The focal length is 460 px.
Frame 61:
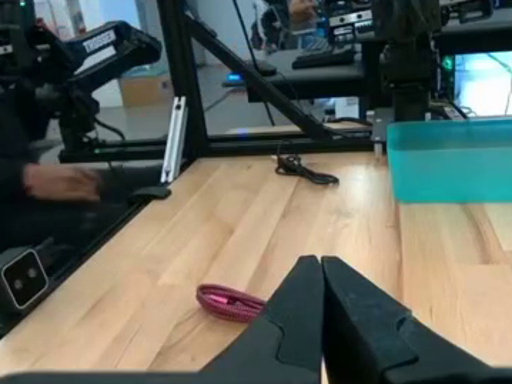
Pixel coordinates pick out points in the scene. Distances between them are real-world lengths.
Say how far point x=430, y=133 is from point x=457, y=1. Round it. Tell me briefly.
The estimated distance from point x=457, y=1 to point x=430, y=133 is 17 centimeters.
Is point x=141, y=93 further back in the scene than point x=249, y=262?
Yes.
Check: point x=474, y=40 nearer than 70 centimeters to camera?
No.
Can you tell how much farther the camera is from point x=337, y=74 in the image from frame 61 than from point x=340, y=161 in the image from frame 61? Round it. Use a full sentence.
The difference in camera distance, point x=337, y=74 in the image from frame 61 minus point x=340, y=161 in the image from frame 61, is 38 centimeters.
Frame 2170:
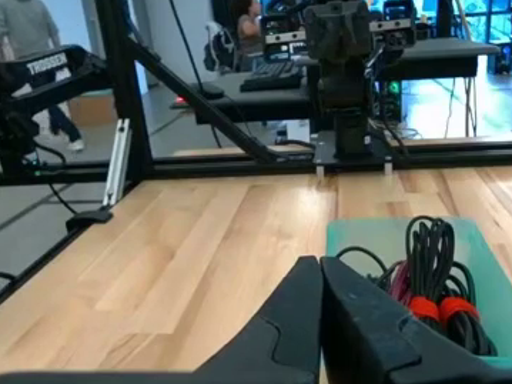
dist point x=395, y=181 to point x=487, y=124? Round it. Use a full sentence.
Measured point to point, point x=395, y=181 and point x=487, y=124 are 390 centimeters apart.
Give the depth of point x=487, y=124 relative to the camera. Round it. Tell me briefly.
From the lens, point x=487, y=124 is about 404 centimeters away.
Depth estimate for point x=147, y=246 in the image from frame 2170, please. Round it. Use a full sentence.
The image puts point x=147, y=246 in the image from frame 2170 at a depth of 56 centimeters.
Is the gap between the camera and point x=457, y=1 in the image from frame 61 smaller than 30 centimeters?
No.
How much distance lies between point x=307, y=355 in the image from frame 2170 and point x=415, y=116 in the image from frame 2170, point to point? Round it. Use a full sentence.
Taking depth into account, point x=307, y=355 in the image from frame 2170 and point x=415, y=116 in the image from frame 2170 are 380 centimeters apart.
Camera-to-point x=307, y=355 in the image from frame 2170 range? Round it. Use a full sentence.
Point x=307, y=355 in the image from frame 2170 lies at roughly 6 centimeters from the camera.
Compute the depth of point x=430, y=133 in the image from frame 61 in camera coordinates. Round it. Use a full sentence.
Measured from the camera, point x=430, y=133 in the image from frame 61 is 61 centimeters away.
